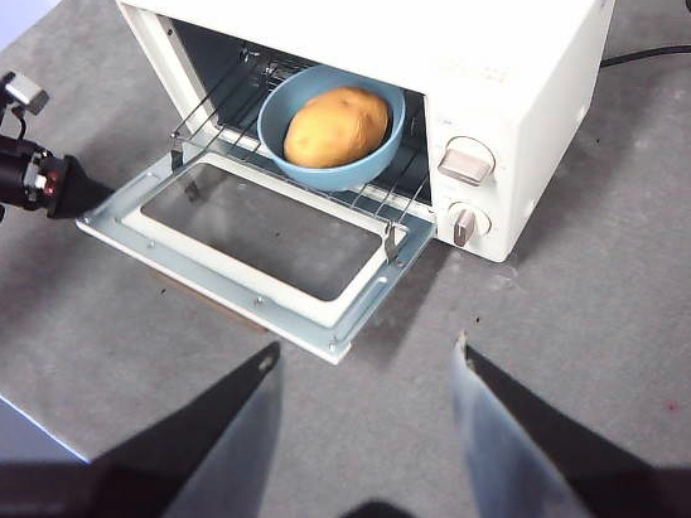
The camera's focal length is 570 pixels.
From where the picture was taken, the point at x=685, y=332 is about 45.5 cm away.
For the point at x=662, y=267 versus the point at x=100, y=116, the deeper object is the point at x=100, y=116.
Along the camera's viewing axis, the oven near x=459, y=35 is 38.0 cm out.
